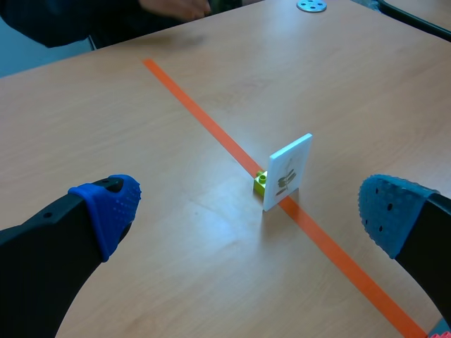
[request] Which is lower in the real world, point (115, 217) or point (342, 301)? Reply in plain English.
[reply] It's point (342, 301).
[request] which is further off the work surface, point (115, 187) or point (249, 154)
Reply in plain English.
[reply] It's point (115, 187).
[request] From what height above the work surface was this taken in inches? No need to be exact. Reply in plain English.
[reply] The camera is at 12in.
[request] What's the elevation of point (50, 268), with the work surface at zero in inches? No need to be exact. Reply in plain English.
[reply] Its height is 9in.
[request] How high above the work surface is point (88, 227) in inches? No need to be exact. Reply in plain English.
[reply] It's 9in up.
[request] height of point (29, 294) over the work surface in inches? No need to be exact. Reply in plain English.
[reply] Its height is 9in.
